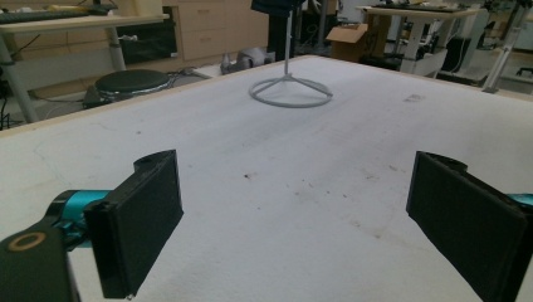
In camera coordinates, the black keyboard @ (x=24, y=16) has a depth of 110 cm.
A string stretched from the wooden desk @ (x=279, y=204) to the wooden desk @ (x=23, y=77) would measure 173 cm.
